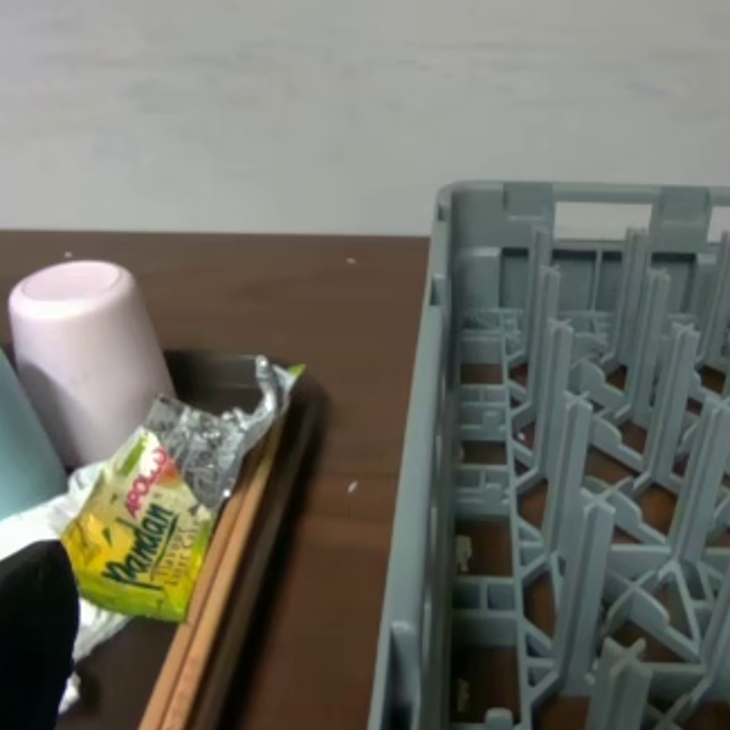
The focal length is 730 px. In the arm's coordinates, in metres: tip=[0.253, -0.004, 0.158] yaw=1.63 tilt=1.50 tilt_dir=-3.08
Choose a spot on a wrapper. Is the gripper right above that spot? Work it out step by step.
Wrapper: pixel (149, 528)
Where the gripper would land: below the picture
Error right in the picture ≈ -0.125 m
Error up in the picture ≈ 0.158 m
Picture right, in the arm's axes = (cos(yaw), sin(yaw)) = (cos(1.63), sin(1.63)) = (-0.059, 0.998)
Picture up, in the arm's axes = (-sin(yaw), cos(yaw)) = (-0.998, -0.059)
Move = error right × picture right + error up × picture up = -0.125 × (-0.059, 0.998) + 0.158 × (-0.998, -0.059) = (-0.150, -0.134) m
New position = tip + move = (0.253, -0.004) + (-0.150, -0.134) = (0.103, -0.138) m
Length of the move = √((-0.150)² + (-0.134)²) = 0.201 m
Lined up (within 0.02 m)? 0.201 ≥ 0.02, so no
